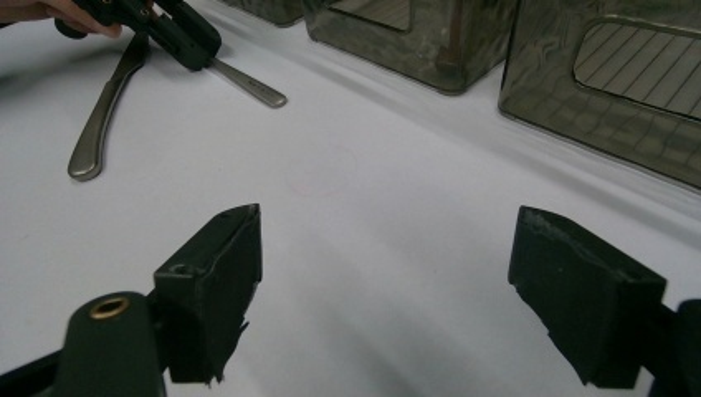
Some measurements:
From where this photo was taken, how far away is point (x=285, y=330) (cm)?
14.0 cm
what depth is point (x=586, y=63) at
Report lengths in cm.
22.2 cm
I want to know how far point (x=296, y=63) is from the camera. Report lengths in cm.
27.3 cm
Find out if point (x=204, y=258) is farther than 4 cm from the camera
Yes
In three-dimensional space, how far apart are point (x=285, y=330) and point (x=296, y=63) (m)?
0.204 m
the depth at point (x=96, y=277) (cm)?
17.0 cm
